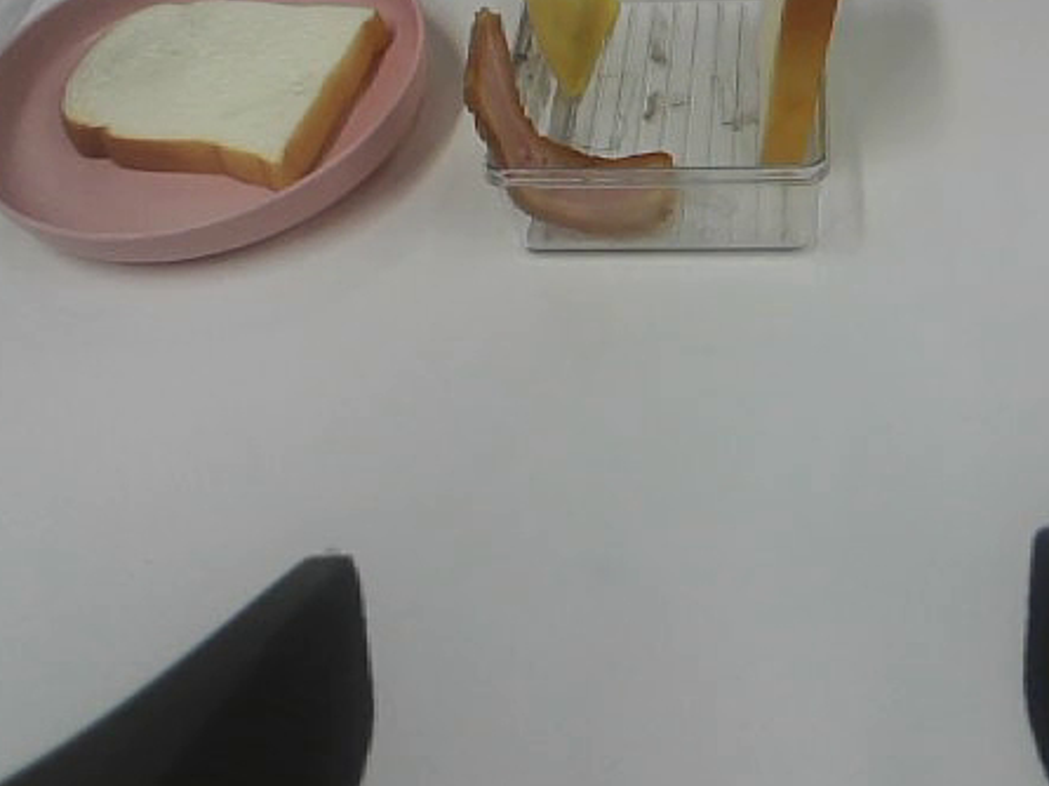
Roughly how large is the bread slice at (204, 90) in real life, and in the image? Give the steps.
True size ≈ 12.7 cm
Edge pixels: (68, 84), (354, 98)
Apparent size = sqrt((354 - 68)^2 + (98 - 84)^2) = 286 px
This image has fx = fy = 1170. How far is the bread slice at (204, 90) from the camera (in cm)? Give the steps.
Distance = focal length * true size / apparent size = 1170 * 12.7 / 286 = 52.0 cm
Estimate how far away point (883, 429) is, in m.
0.415
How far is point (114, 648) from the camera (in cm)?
38.0
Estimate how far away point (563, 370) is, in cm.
44.1
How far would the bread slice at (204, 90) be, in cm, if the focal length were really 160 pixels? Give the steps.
Distance = focal length * true size / apparent size = 160 * 12.7 / 286 = 7.1 cm
